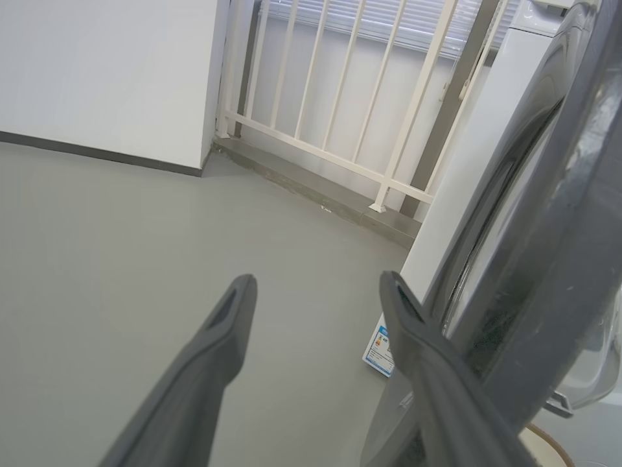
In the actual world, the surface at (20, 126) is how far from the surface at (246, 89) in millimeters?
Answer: 917 millimeters
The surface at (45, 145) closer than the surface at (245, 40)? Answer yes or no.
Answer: yes
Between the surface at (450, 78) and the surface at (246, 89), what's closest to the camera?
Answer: the surface at (450, 78)
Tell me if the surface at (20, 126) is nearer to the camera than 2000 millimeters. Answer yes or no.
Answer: yes
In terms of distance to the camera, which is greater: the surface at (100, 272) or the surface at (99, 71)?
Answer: the surface at (99, 71)
